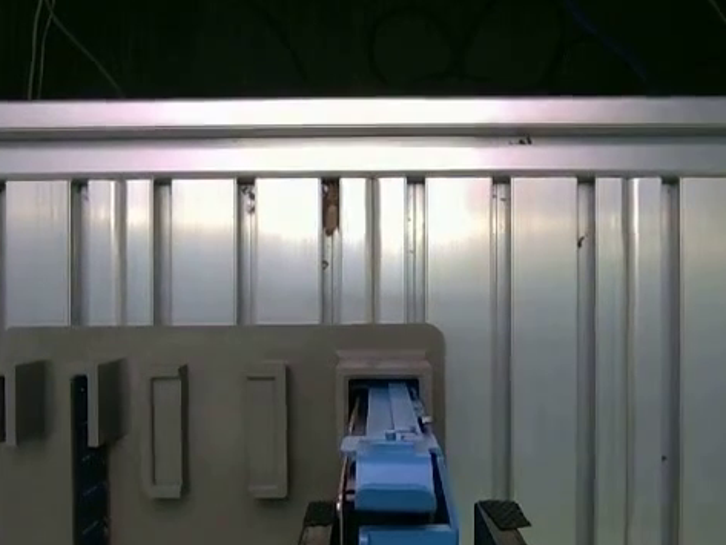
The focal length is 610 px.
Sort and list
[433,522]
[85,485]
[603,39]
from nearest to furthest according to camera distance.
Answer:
[433,522], [85,485], [603,39]

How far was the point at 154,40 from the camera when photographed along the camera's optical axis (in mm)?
1138

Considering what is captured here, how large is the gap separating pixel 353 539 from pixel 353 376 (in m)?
0.10

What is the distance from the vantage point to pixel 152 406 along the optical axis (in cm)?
27.0

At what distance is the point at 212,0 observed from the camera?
113.6cm

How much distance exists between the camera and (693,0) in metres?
1.10

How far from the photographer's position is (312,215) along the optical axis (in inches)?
11.37

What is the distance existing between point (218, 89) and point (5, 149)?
0.89m

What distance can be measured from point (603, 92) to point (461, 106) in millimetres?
944

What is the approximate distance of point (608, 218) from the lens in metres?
0.28

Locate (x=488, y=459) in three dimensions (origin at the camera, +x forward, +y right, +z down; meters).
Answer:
(0.283, 0.059, 0.088)

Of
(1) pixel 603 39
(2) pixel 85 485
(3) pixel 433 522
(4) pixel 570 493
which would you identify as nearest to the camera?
(3) pixel 433 522

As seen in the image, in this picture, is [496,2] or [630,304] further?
[496,2]

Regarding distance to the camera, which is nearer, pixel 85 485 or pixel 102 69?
pixel 85 485

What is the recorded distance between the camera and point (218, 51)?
3.713 feet

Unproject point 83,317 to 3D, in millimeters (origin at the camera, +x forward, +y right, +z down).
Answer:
(293, -134, 21)

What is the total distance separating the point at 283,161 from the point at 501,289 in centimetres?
11.9

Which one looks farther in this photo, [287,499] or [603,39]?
[603,39]

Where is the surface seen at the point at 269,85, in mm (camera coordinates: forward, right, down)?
(1125, -171, -342)

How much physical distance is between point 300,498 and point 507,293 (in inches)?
5.29

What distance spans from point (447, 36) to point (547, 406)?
38.16 inches

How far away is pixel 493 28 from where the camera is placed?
1113 millimetres

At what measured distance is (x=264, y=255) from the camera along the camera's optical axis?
0.29 m
